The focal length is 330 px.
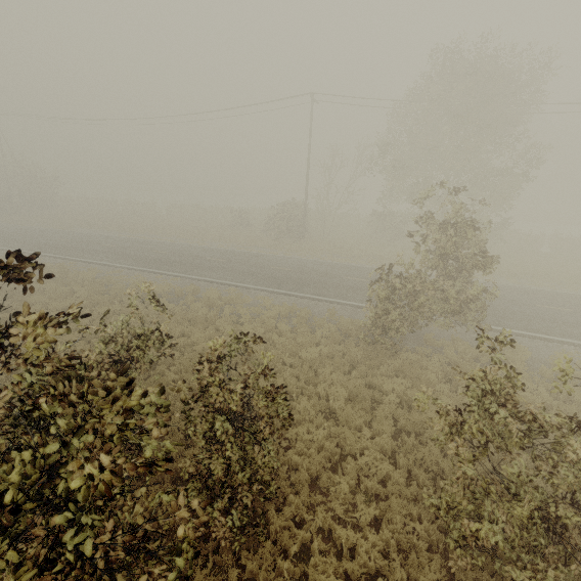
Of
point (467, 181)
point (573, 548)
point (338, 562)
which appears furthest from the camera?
point (467, 181)

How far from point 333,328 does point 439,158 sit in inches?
860

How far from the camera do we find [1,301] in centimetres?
1569

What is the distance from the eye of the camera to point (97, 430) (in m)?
2.87

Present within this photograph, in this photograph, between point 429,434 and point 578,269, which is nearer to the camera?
point 429,434

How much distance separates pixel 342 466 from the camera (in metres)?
8.15

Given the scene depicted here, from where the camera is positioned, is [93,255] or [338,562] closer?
[338,562]

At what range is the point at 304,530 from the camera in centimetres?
625

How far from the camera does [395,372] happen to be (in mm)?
11704

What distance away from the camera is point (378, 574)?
6.03 m

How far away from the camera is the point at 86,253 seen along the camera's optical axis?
24.0 meters

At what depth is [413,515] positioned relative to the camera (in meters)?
6.82

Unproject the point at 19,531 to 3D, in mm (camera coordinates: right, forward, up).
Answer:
(-3053, 3534, -2714)

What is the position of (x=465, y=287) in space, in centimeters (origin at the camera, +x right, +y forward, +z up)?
(648, 1245, 9)

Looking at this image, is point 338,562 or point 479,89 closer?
point 338,562

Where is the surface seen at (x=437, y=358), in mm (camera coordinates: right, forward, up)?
(5304, 12114, -2475)

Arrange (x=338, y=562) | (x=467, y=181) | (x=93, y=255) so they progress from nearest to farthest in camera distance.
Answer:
(x=338, y=562) → (x=93, y=255) → (x=467, y=181)

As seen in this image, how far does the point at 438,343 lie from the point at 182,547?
1246 centimetres

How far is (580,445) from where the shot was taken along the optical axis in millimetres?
4719

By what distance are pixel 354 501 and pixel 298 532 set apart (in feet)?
5.21

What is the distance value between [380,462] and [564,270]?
24716 millimetres

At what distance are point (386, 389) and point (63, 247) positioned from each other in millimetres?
26709

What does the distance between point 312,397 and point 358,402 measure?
144 centimetres
